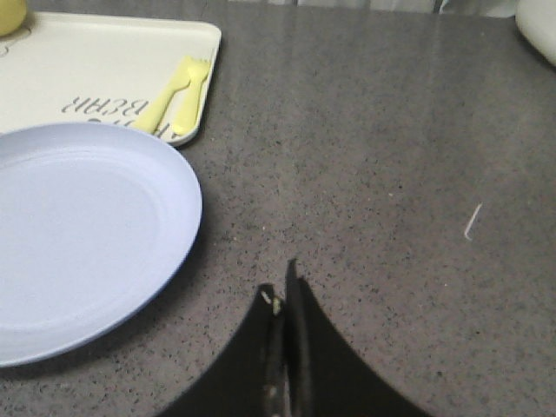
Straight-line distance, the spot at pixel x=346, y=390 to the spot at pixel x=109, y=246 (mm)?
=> ~293 mm
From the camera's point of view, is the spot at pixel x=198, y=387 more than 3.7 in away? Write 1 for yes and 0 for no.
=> 0
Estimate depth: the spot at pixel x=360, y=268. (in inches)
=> ~12.9 in
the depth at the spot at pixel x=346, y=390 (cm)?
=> ~6.7 cm
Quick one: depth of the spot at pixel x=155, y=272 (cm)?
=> ~30.1 cm
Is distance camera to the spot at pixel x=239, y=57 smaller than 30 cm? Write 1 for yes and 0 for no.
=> 0
